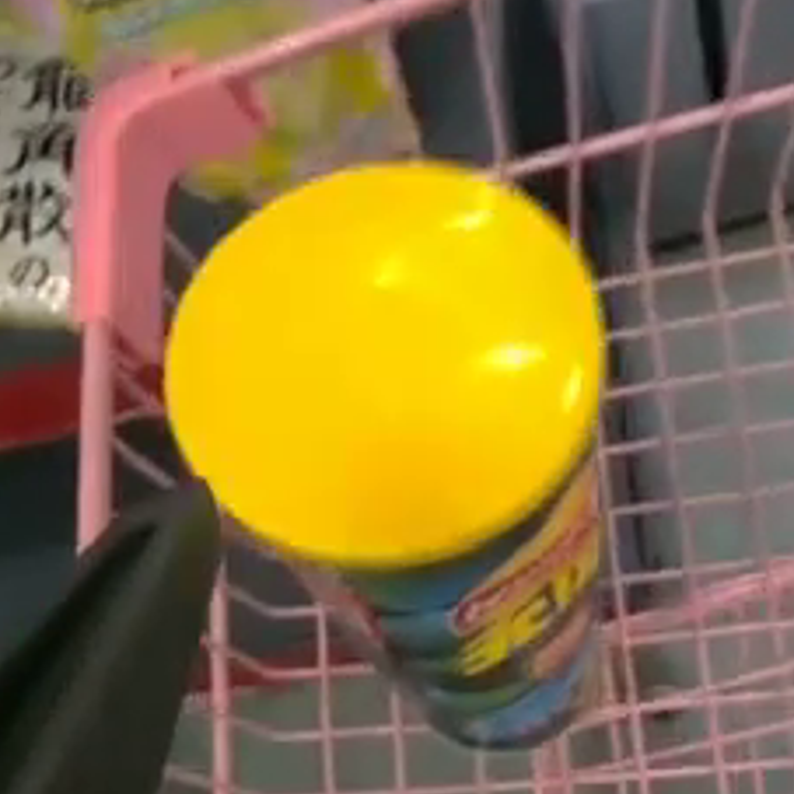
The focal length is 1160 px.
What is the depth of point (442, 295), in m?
0.176
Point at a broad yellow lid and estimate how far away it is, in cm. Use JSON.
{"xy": [386, 320], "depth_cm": 17.6}
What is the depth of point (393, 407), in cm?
17.3
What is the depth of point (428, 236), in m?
0.181
